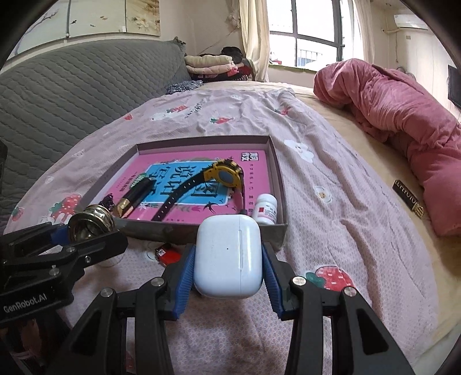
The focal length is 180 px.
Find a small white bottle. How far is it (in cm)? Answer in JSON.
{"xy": [264, 213], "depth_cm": 17.5}
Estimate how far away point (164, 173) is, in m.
0.300
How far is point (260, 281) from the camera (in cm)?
9.7
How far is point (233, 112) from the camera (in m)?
0.560
